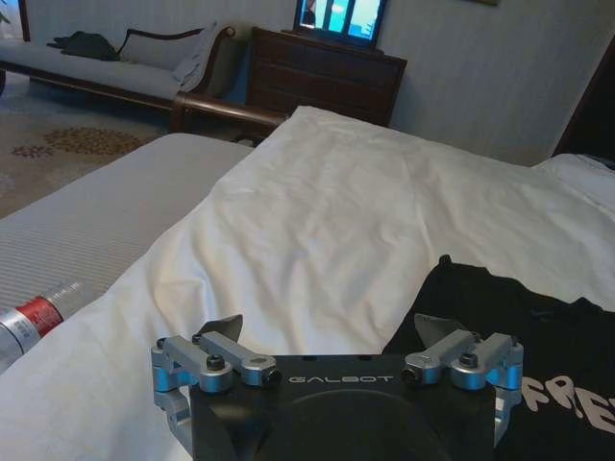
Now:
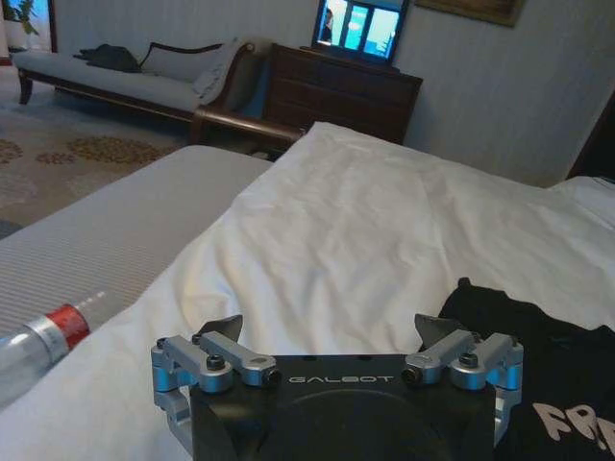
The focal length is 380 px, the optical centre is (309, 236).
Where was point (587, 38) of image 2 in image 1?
[570, 16]
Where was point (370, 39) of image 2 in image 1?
[354, 22]
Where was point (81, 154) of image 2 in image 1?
[59, 146]
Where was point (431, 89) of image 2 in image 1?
[416, 71]
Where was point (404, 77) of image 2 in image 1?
[388, 59]
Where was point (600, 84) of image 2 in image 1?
[582, 61]
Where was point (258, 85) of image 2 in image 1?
[241, 71]
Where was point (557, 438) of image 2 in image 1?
[535, 409]
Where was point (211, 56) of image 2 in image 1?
[191, 41]
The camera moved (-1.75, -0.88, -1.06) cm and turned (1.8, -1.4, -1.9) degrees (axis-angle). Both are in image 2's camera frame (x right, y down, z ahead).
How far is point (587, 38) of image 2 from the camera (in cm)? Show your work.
In image 1: (570, 16)
Lens distortion: small
Without the rotation = (570, 16) rotated by (-1.8, 1.4, 1.9) degrees = (586, 37)
Disparity in x = 586 - 587 = -1 px, too small to triangulate
Depth by eye: about 287.6 cm
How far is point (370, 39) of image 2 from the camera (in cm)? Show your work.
In image 1: (354, 22)
Lens distortion: small
Without the rotation = (354, 22) rotated by (-1.8, 1.4, 1.9) degrees = (369, 38)
Disparity in x = 369 - 370 = -1 px, too small to triangulate
Depth by eye: about 305.3 cm
